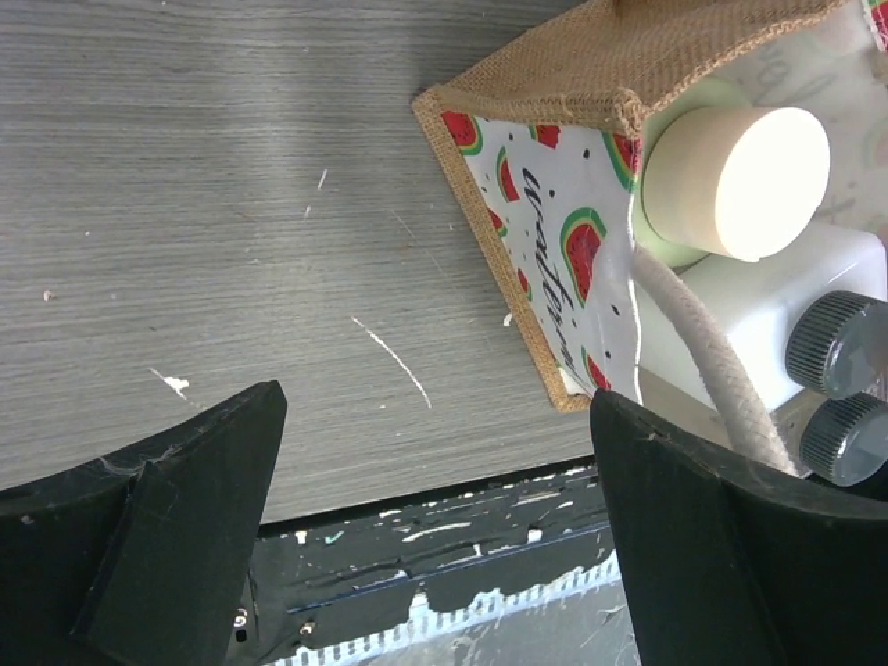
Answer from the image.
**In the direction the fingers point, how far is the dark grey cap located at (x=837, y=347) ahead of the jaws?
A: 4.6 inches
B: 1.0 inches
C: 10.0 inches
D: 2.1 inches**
B: 1.0 inches

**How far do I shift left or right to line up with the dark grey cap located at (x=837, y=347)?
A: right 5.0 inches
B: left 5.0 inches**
A: right 5.0 inches

